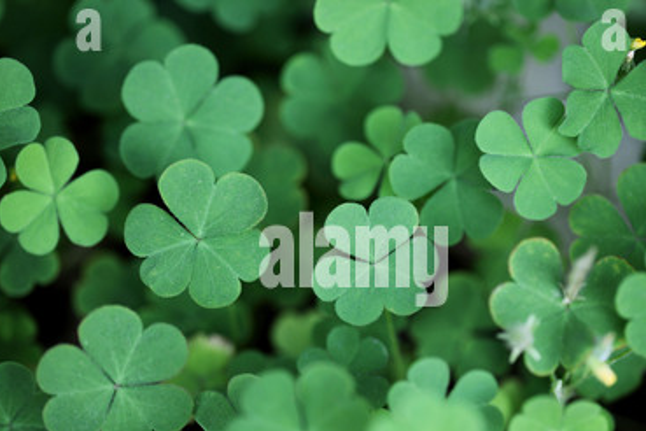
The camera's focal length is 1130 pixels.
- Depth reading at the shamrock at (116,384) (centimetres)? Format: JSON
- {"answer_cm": 18.6}
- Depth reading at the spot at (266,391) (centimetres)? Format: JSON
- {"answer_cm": 16.4}
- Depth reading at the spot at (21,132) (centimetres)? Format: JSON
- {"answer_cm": 18.9}
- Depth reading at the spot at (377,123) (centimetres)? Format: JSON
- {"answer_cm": 21.2}
